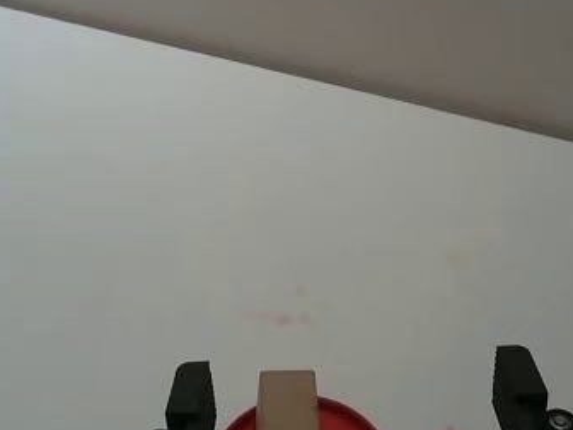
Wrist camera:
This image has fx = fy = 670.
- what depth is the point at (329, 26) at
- 0.413 m.
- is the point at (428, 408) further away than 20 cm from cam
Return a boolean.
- True
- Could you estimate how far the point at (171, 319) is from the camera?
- 0.297 m.
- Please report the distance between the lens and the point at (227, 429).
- I'd estimate 0.249 m.
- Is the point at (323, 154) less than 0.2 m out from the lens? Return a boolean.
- False
